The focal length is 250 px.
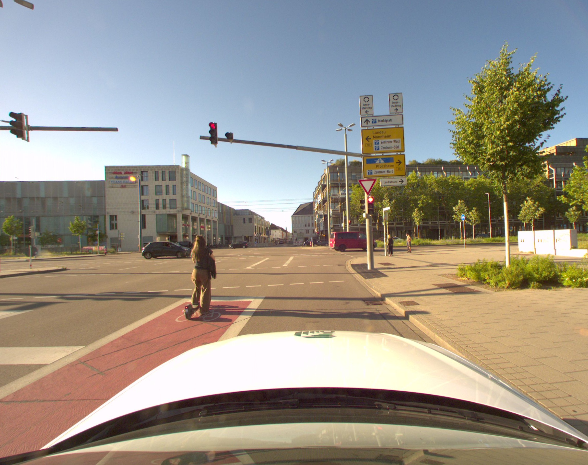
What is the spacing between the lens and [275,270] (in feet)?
38.3

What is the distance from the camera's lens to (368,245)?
79.6ft

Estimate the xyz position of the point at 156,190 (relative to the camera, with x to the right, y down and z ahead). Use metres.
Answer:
(-33.71, -10.31, 64.55)

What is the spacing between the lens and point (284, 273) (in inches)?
425

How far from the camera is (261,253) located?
2490 cm

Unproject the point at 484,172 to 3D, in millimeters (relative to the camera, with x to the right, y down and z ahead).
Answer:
(5790, -1772, 7097)

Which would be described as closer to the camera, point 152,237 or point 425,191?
point 425,191

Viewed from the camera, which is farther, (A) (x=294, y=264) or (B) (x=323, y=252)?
(B) (x=323, y=252)

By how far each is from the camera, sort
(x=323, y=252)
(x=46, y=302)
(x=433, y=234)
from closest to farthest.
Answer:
(x=46, y=302) < (x=323, y=252) < (x=433, y=234)

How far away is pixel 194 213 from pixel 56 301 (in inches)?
2733

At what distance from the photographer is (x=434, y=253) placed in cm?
1729

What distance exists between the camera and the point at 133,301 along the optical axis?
253 inches

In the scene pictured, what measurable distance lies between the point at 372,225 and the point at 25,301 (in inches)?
2562

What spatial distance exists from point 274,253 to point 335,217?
44.5m

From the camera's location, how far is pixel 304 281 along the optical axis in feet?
28.3

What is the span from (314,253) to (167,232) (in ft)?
176

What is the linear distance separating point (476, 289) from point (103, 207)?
77.6 metres

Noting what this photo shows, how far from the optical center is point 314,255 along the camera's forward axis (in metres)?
20.9

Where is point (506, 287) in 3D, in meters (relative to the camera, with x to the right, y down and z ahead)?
(5.34, 1.36, 5.81)

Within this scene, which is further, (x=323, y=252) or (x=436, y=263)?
(x=323, y=252)

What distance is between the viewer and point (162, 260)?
20901 mm

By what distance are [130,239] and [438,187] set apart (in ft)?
241

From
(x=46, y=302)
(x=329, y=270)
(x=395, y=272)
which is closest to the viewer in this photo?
(x=46, y=302)
